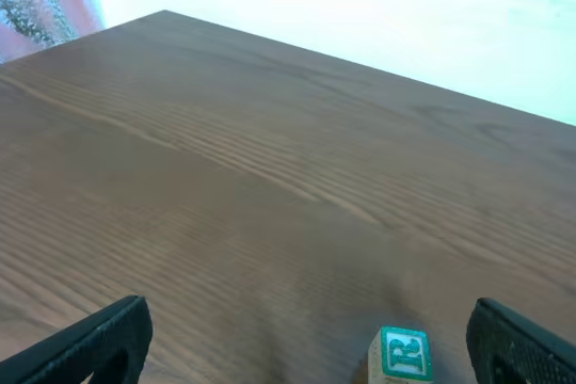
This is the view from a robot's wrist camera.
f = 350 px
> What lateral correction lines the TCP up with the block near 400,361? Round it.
right by 0.06 m
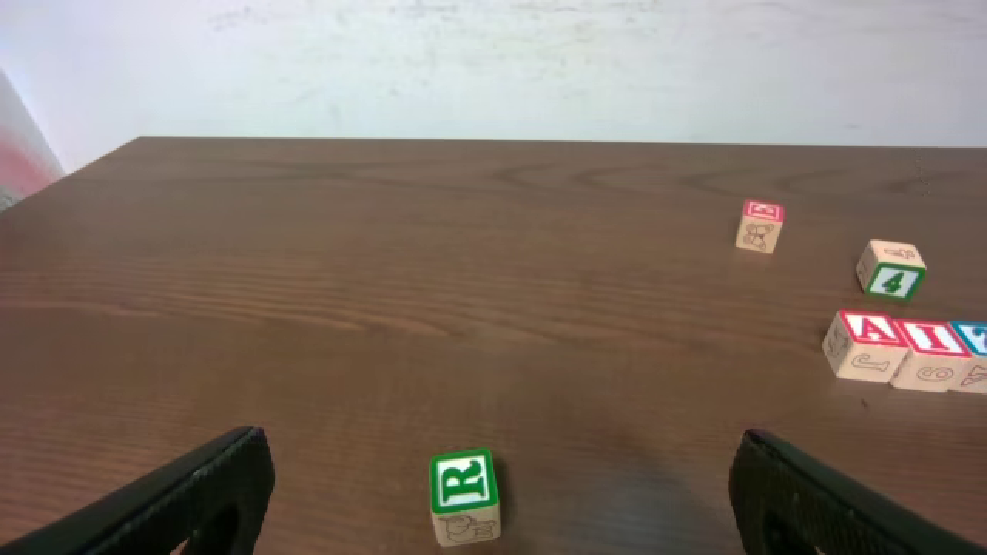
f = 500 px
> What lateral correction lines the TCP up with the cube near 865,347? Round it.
right by 0.22 m
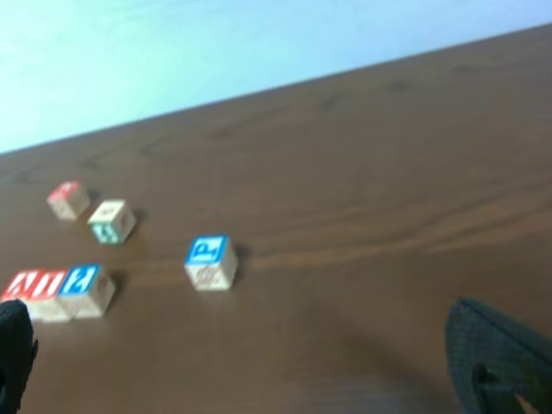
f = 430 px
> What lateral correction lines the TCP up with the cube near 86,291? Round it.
left by 0.12 m
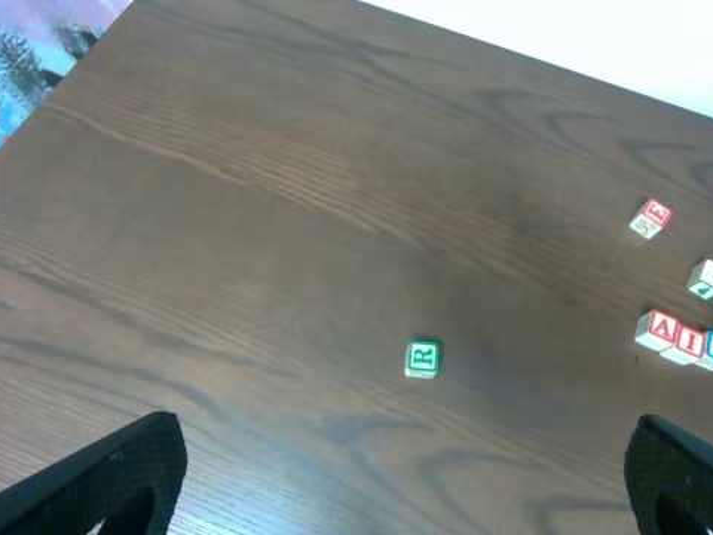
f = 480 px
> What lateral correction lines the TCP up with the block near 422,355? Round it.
right by 0.02 m
